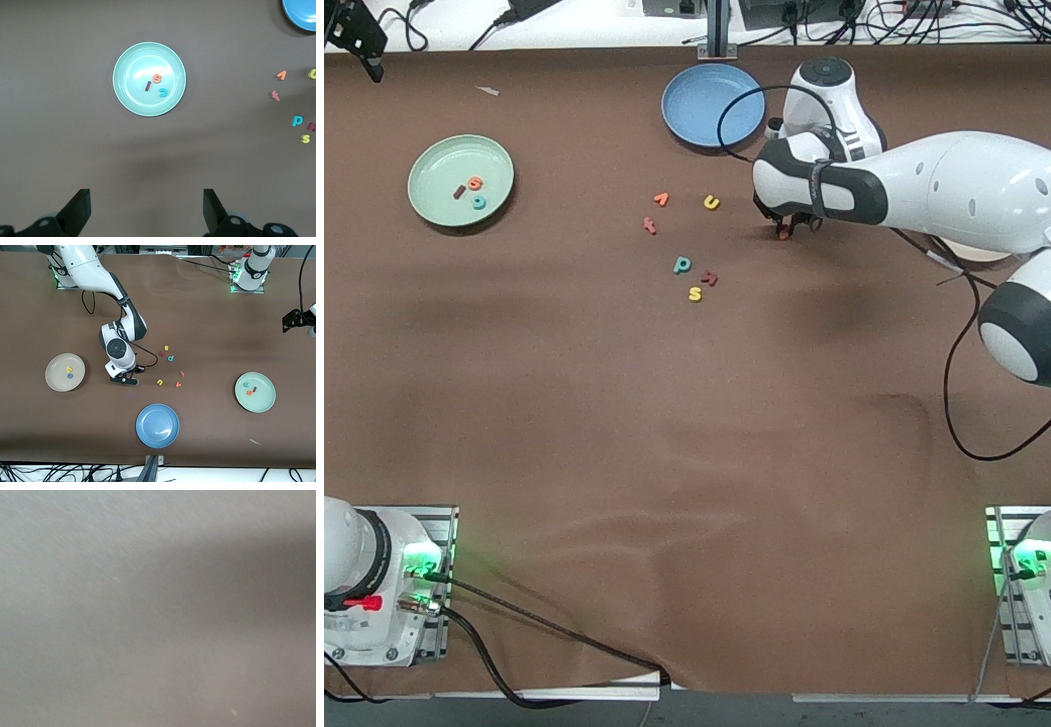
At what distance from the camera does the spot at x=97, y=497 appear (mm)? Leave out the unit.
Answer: 150
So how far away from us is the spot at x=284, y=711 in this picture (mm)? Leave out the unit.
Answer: 149
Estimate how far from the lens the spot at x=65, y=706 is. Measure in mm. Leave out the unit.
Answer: 165
